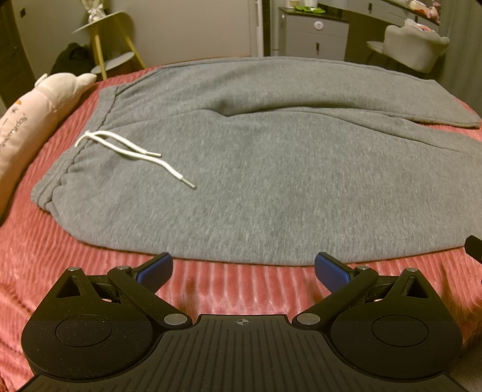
Input: Which has more distance from the camera: the bed at [60, 264] or the spot at pixel [269, 107]? Reply in plain English.
Output: Of the spot at pixel [269, 107] and the bed at [60, 264], the one farther from the camera is the spot at pixel [269, 107].
Input: farther from camera: the spot at pixel [190, 118] or the pants at [270, 169]? Reply in plain English.
Output: Seen from the camera, of the spot at pixel [190, 118] and the pants at [270, 169] the further one is the spot at pixel [190, 118].
Input: what is distance of the spot at pixel [152, 97] to the camera
No need to be exact. Reply in plain English.
Output: From the lens, the spot at pixel [152, 97] is about 38 centimetres away.
Input: Report the depth difference of the spot at pixel [184, 39] with respect to the spot at pixel [385, 92]. No need to be exact. Reply in plain English.
Output: The camera's distance to the spot at pixel [184, 39] is greater than its distance to the spot at pixel [385, 92] by 106 centimetres.
Input: Where along the depth axis is the spot at pixel [178, 127], counting from the camera? No need to be exact. Reply in plain English.
Output: The depth of the spot at pixel [178, 127] is 31 centimetres.
Input: Please report the distance between the lens and the spot at pixel [98, 76]. No need to be exact. Reply in plain English.
Output: In camera coordinates, the spot at pixel [98, 76] has a depth of 125 centimetres.
